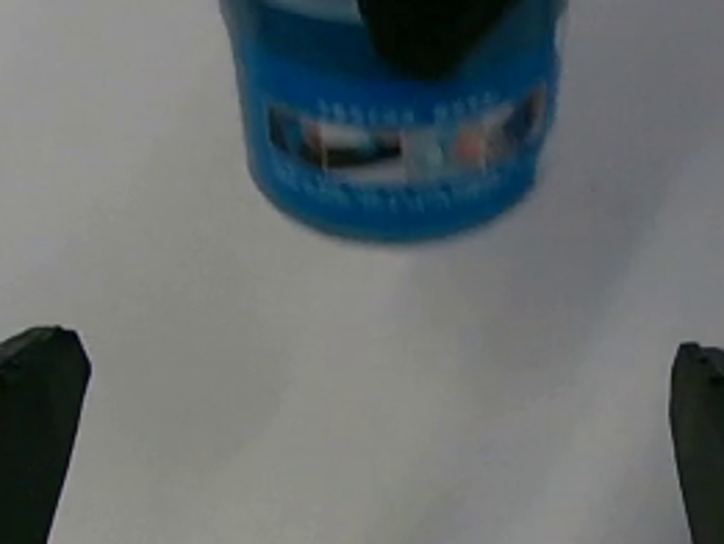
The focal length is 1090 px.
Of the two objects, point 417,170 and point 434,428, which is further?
point 434,428

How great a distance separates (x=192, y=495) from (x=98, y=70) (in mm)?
162

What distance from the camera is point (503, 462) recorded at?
1.076ft

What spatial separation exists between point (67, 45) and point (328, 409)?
17.3 cm

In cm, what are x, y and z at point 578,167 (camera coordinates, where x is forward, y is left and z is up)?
(36.6, -7.3, 3.5)

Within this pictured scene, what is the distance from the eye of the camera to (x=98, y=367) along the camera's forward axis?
1.156 feet

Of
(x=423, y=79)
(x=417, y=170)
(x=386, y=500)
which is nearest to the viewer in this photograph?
(x=423, y=79)

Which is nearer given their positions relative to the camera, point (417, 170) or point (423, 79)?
point (423, 79)

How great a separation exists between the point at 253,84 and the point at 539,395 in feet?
0.572

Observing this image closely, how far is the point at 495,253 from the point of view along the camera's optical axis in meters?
0.356

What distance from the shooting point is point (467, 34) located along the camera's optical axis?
0.543 ft

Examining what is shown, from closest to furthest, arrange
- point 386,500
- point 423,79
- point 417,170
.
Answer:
point 423,79 < point 417,170 < point 386,500

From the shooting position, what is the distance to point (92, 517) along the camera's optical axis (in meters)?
0.333

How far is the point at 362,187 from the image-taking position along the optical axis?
199 millimetres

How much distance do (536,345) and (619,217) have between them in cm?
5.3

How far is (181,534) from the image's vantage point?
1.077 ft

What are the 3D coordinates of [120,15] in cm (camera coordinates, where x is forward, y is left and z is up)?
(41.0, 9.0, 9.6)

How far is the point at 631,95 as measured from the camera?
37.5 cm

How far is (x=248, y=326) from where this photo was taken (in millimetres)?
354

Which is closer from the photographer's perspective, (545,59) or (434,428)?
(545,59)

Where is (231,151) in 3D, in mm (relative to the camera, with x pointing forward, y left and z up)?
(381, 45, 42)

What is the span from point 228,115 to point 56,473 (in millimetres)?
253

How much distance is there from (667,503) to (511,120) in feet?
0.556
